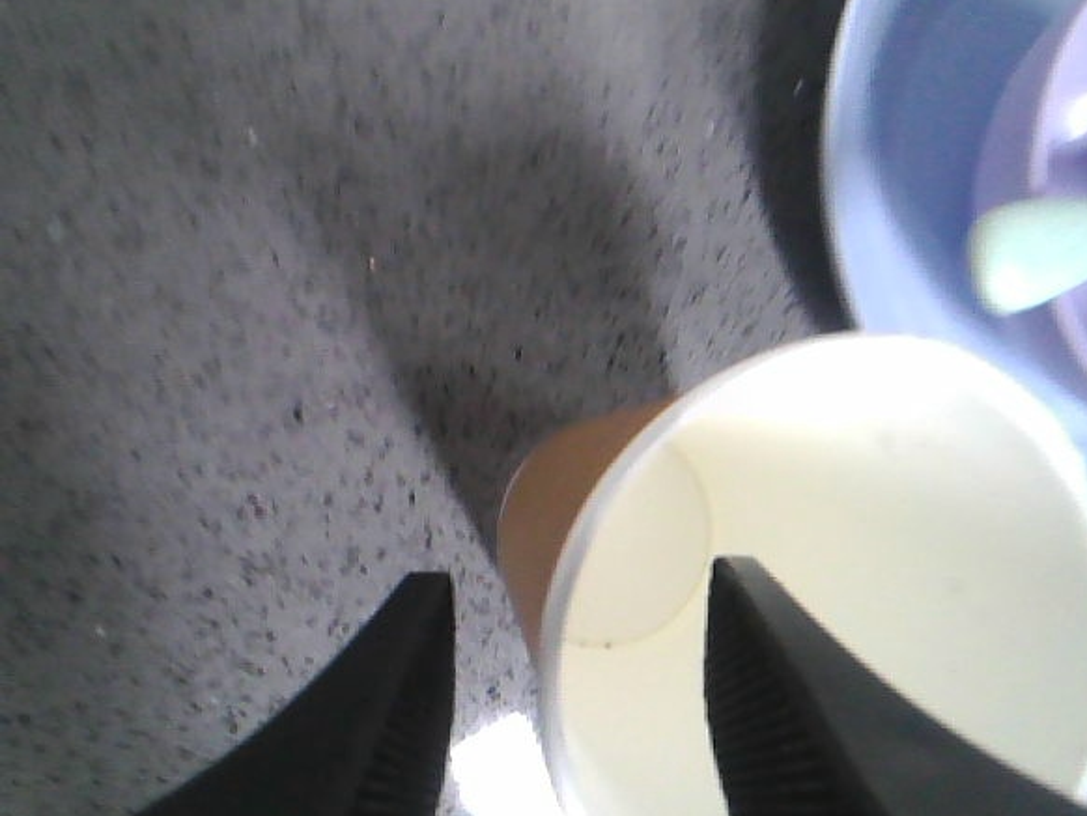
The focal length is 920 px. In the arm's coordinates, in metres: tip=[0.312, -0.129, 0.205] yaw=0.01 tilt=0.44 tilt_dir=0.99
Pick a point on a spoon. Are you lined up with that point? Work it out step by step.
Spoon: at (1035, 247)
Where the gripper would land: (578, 613)
Offset right in the picture ≈ 0.104 m
Offset up in the picture ≈ 0.058 m
Picture right, in the arm's axes = (cos(yaw), sin(yaw)) = (cos(0.01), sin(0.01)) = (1.000, 0.010)
Picture up, in the arm's axes = (-sin(yaw), cos(yaw)) = (-0.010, 1.000)
Move = offset right * picture right + offset up * picture up = 0.104 * (1.000, 0.010) + 0.058 * (-0.010, 1.000) = (0.103, 0.059) m
New position = tip + move = (0.312, -0.129) + (0.103, 0.059) = (0.415, -0.070) m
Length of the move = sqrt(0.103^2 + 0.059^2) = 0.119 m
Lined up (within 0.02 m)? 0.119 >= 0.02, so no
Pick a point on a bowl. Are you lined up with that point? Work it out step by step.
Bowl: at (927, 55)
Where the gripper would land: (578, 613)
Offset right in the picture ≈ 0.120 m
Offset up in the picture ≈ 0.115 m
Picture right, in the arm's axes = (cos(yaw), sin(yaw)) = (cos(0.01), sin(0.01)) = (1.000, 0.010)
Picture up, in the arm's axes = (-sin(yaw), cos(yaw)) = (-0.010, 1.000)
Move = offset right * picture right + offset up * picture up = 0.120 * (1.000, 0.010) + 0.115 * (-0.010, 1.000) = (0.119, 0.116) m
New position = tip + move = (0.312, -0.129) + (0.119, 0.116) = (0.431, -0.013) m
Length of the move = sqrt(0.119^2 + 0.116^2) = 0.166 m
Lined up (within 0.02 m)? 0.166 >= 0.02, so no
